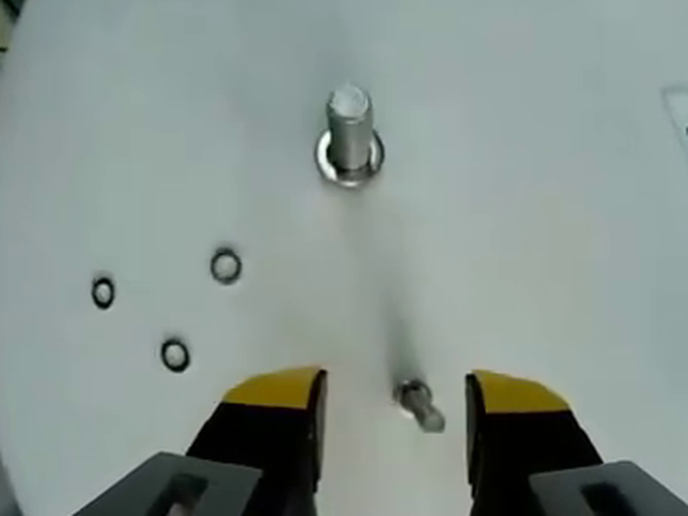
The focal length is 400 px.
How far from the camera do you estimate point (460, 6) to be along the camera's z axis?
0.231m

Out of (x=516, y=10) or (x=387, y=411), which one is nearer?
(x=387, y=411)

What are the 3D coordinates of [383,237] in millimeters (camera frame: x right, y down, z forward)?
(20, -11, 207)

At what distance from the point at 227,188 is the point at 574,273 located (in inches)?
7.96

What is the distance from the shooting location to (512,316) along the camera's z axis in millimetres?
199

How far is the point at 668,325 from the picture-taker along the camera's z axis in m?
0.193

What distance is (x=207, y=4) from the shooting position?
236 millimetres

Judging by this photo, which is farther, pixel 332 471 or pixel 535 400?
pixel 332 471

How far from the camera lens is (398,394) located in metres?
0.194

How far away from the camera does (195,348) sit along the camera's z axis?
0.200 meters

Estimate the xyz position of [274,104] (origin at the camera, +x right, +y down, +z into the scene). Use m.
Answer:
(-0.042, -0.090, 0.221)

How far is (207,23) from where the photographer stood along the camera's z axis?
0.233m

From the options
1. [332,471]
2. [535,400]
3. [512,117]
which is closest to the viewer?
[535,400]

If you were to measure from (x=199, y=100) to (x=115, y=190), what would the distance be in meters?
0.077

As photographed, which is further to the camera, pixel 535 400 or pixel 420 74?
pixel 420 74

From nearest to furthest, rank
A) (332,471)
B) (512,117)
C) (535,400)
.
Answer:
(535,400) → (332,471) → (512,117)

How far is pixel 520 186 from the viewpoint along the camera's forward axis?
209mm

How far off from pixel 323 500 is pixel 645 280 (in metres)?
0.229

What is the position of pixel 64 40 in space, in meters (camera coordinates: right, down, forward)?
(-0.244, -0.170, 0.238)

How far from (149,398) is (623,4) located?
0.466 m

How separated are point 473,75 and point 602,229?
126 mm

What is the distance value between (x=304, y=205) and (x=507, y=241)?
0.112 m

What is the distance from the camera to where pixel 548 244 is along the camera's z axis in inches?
8.02
